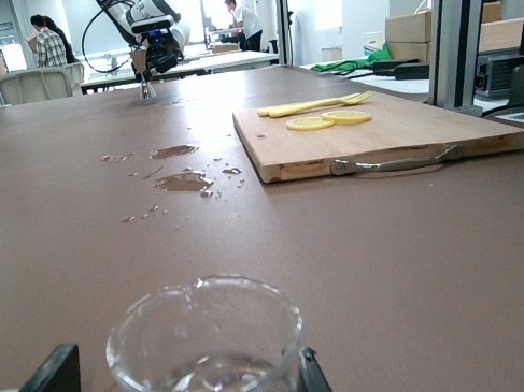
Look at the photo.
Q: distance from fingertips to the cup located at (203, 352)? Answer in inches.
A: 0.3
